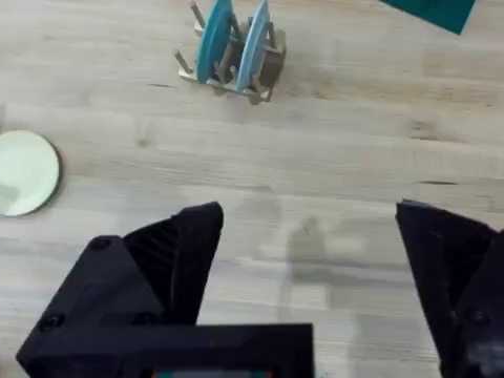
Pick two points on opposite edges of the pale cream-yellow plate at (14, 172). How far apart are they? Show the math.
Physical size ≈ 11.7 cm
Opposite edges: (16, 130), (16, 215)
Apparent size = 215 − 130 = 85 px
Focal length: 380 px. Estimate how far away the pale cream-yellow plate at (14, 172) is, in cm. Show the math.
Depth = focal length × physical size ÷ apparent size = 380 × 11.7 ÷ 85 = 52.3 cm
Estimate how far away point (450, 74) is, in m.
0.534
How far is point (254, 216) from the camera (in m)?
0.510
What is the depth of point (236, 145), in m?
0.523
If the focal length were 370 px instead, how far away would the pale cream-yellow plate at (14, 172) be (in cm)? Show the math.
Depth = focal length × physical size ÷ apparent size = 370 × 11.7 ÷ 85 = 50.9 cm
